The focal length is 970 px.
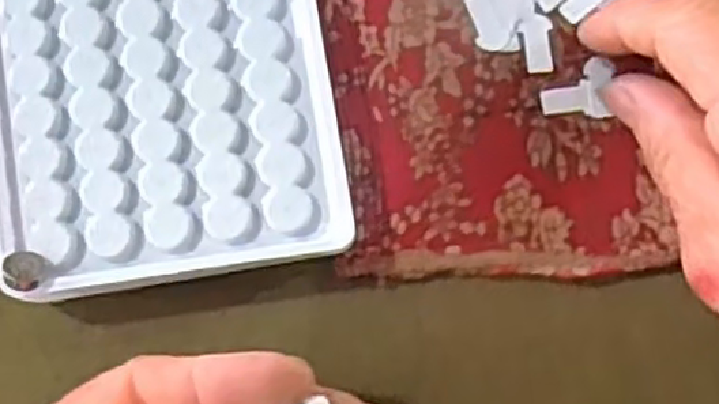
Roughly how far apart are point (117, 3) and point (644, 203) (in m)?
0.154

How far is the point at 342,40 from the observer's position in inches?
11.00

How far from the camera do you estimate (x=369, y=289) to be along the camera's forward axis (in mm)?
280

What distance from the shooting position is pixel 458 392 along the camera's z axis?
28.1cm

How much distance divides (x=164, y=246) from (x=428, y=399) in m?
0.086

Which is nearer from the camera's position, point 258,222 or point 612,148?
point 258,222

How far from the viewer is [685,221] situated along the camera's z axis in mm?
257

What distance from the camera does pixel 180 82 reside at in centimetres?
25.8

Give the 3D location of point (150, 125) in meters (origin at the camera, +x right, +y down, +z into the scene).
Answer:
(-0.056, -0.020, 0.256)

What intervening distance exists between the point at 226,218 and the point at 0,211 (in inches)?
2.40

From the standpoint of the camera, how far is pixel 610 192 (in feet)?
0.923

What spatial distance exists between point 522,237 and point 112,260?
112 mm

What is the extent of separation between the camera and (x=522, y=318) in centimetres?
28.4

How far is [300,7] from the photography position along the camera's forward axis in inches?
10.28

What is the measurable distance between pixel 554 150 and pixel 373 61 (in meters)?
0.055

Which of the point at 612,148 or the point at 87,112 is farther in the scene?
the point at 612,148

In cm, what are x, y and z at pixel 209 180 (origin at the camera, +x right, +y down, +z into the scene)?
(-4.0, -0.6, 25.6)

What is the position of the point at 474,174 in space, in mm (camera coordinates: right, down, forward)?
(31, -8, 277)

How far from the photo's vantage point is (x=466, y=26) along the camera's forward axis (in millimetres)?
279

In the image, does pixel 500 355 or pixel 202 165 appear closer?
pixel 202 165

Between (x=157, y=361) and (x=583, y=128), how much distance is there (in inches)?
5.35
